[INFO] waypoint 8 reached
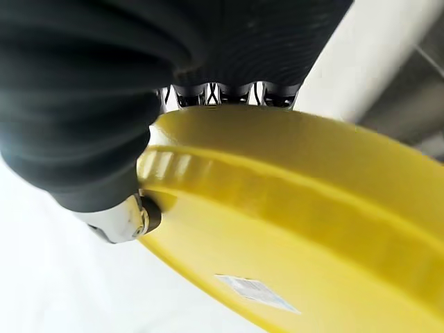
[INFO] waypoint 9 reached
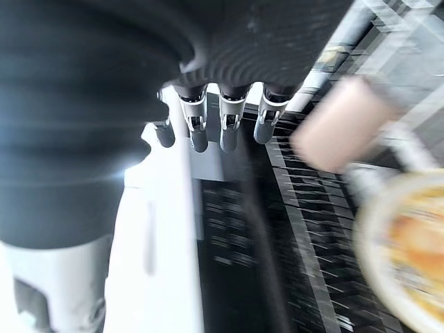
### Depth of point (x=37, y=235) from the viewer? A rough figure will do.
7 centimetres

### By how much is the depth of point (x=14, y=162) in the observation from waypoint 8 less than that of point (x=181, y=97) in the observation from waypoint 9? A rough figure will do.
7 centimetres

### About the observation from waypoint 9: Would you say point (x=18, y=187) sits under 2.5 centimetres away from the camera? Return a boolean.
false

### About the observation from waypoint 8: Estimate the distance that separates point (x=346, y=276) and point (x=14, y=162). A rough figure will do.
11 centimetres

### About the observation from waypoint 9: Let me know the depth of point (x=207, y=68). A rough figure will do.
7 centimetres

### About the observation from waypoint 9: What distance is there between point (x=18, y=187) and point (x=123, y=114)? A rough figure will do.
4 centimetres

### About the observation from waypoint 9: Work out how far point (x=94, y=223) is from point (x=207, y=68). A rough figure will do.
7 centimetres

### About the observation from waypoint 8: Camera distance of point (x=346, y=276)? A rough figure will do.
8 centimetres

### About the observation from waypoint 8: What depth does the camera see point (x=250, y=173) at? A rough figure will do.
7 centimetres

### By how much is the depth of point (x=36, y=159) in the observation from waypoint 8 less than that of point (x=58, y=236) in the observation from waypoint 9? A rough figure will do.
2 centimetres

